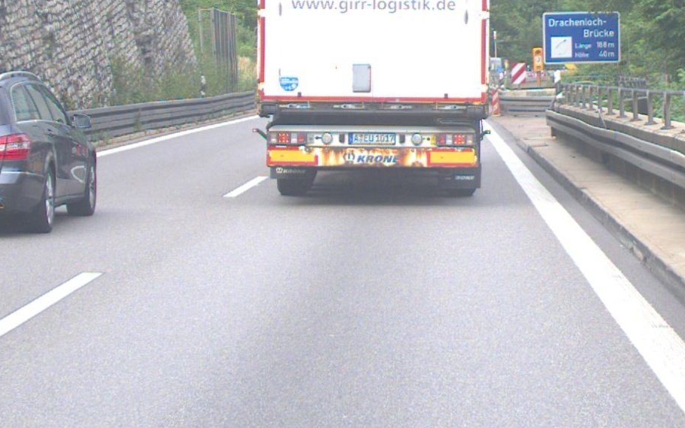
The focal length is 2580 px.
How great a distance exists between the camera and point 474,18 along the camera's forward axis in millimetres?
27430

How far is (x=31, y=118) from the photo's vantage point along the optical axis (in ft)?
73.6

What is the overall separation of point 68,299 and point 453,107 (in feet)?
37.0

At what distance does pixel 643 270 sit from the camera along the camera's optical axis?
19172mm

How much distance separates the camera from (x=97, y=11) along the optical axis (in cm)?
5585

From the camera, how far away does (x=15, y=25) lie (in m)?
44.9

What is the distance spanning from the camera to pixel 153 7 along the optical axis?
2781 inches

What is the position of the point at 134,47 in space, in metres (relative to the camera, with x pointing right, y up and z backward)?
(-5.13, 4.08, -63.62)

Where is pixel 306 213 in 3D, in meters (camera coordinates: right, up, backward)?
(-0.37, 0.01, -26.55)

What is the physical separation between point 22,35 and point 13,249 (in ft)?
81.3

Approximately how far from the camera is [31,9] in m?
47.3

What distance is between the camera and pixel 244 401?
1180cm

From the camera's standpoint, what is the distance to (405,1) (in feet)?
89.7

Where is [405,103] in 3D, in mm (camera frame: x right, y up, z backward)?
(674, 1172, -27418)
